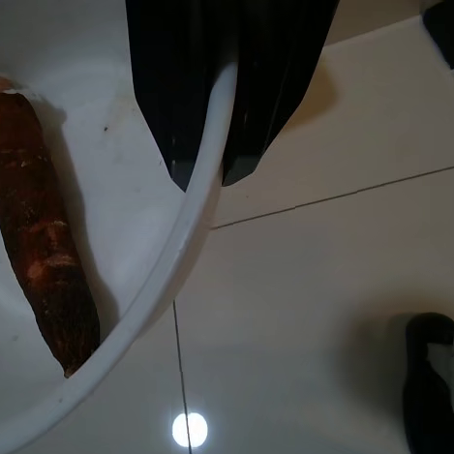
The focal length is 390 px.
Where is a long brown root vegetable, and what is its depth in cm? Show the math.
Pixel: (4, 126)
Opposite edges: (2, 233), (66, 213)
Size in the image = √((66 - 2)² + (233 - 213)²) = 67 px
Real size ≈ 2.2 cm
Distance = focal length × real size / size in the image = 390 × 2.2 / 67 = 12.8 cm
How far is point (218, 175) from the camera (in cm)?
7.0
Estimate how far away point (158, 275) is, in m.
0.072
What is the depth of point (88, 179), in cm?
14.3
